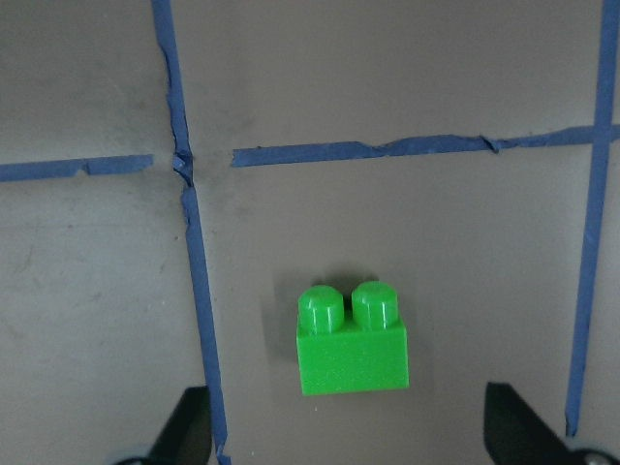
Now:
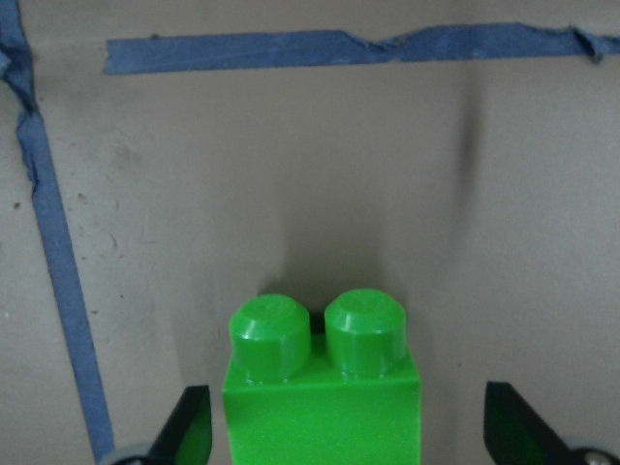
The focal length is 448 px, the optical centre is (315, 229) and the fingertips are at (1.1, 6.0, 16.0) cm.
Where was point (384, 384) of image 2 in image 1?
[386, 333]
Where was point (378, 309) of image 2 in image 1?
[382, 292]
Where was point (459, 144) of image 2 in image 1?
[424, 199]
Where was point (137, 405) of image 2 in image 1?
[236, 356]
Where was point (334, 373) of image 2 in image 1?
[358, 328]
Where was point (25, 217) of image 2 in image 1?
[180, 244]
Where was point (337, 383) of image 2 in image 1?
[359, 333]
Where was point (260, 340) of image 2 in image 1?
[316, 310]
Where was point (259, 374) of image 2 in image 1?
[315, 329]
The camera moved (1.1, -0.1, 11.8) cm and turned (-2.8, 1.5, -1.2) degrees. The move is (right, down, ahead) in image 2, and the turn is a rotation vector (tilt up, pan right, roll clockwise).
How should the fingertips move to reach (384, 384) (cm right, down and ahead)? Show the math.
Same point in image 1: (386, 333)
Lens distortion: small
With the camera's turn undone = (386, 333) rotated by (2.8, -1.5, 1.2) degrees = (371, 311)
Shift in y = 311 − 384 = -73 px
Pixels from centre = 311 − 229 = 82 px
Depth = (focal length × move down − pixels from centre × move ahead) ÷ shift = (448 × (-0.1) − 82 × 11.8) ÷ (-73) = (-44.8 − 967.6) ÷ (-73) = -1012.4 ÷ (-73) = 13.9 cm
Right of the camera = (x − centre x) × depth ÷ focal length = (384 − 315) × 13.9 ÷ 448 = 2.1 cm
Down from the camera = (y − centre y) × depth ÷ focal length = (384 − 229) × 13.9 ÷ 448 = 4.8 cm
Offset = (right, down, depth) − fingertips = (2.1, 4.8, 13.9) − (1.1, 6.0, 16.0) = (1.0, -1.2, -2.1) cm
Between the fingers? maybe
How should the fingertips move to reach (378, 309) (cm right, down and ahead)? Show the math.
Same point in image 1: (382, 292)
Lens distortion: small
With the camera's turn undone = (382, 292) rotated by (2.8, -1.5, 1.2) degrees = (369, 271)
Shift in y = 271 − 309 = -38 px
Pixels from centre = 271 − 229 = 42 px
Depth = (focal length × move down − pixels from centre × move ahead) ÷ shift = (448 × (-0.1) − 42 × 11.8) ÷ (-38) = (-44.8 − 495.6) ÷ (-38) = -540.4 ÷ (-38) = 14.2 cm
Right of the camera = (x − centre x) × depth ÷ focal length = (378 − 315) × 14.2 ÷ 448 = 2.0 cm
Down from the camera = (y − centre y) × depth ÷ focal length = (309 − 229) × 14.2 ÷ 448 = 2.5 cm
Offset = (right, down, depth) − fingertips = (2.0, 2.5, 14.2) − (1.1, 6.0, 16.0) = (0.9, -3.5, -1.8) cm
Between the fingers? no
